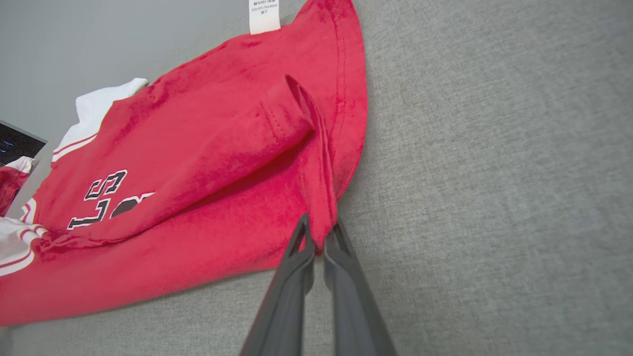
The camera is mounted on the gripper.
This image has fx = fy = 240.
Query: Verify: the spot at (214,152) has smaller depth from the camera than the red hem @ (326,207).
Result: no
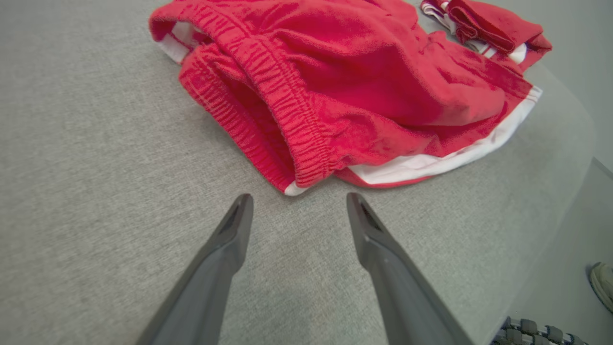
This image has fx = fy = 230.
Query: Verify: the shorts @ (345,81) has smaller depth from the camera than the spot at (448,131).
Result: yes
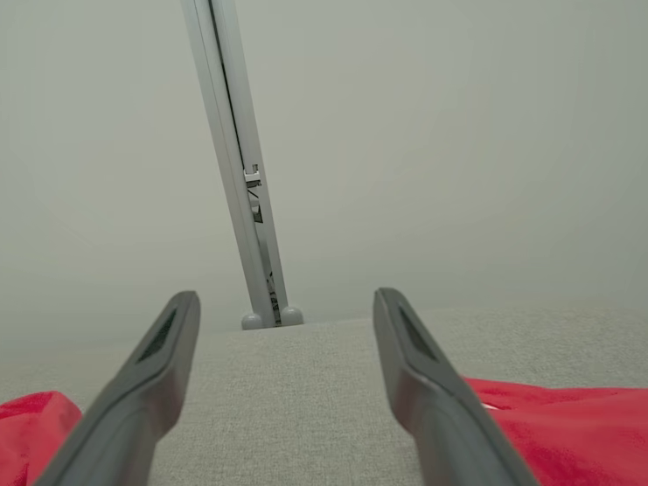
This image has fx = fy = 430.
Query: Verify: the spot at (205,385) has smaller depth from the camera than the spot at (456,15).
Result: yes
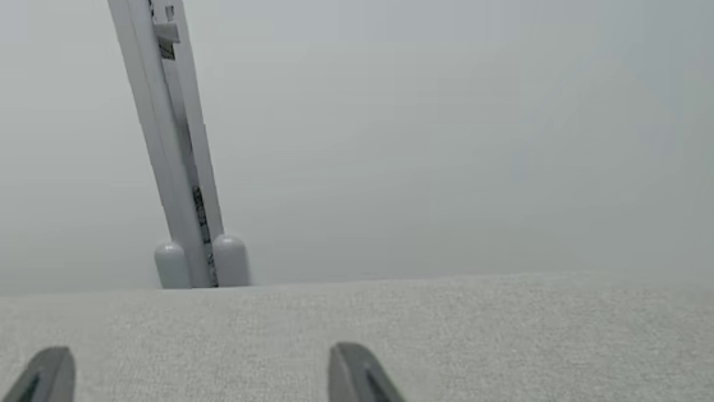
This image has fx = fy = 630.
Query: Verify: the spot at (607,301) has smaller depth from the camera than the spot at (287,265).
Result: yes
